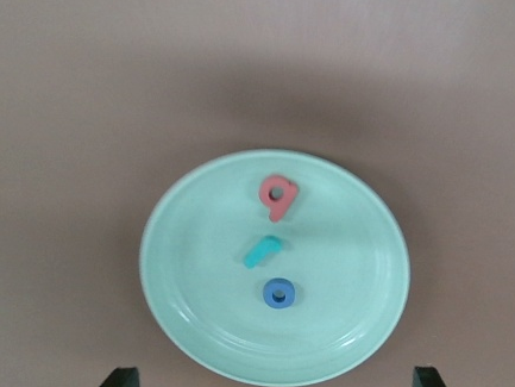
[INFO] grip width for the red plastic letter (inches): 1.1
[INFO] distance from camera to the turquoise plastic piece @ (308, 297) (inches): 14.5
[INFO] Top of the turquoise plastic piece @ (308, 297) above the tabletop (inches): 0.9
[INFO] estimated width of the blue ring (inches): 1.0
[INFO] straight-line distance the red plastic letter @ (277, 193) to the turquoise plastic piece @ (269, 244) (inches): 1.6
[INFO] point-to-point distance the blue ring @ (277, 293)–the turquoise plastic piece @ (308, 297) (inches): 1.0
